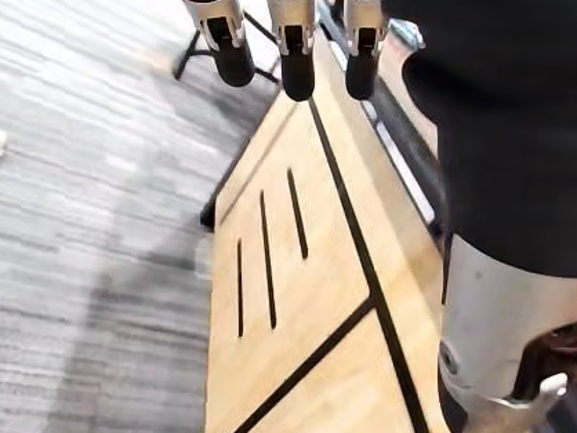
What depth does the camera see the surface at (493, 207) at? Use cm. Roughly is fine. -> 6 cm
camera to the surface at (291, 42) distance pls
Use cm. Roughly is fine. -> 15 cm
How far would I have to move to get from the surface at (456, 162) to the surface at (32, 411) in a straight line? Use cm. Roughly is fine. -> 86 cm
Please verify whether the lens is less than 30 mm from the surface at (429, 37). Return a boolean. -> false
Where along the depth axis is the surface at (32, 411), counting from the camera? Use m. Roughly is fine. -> 0.74 m
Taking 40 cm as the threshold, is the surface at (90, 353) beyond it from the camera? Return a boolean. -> true
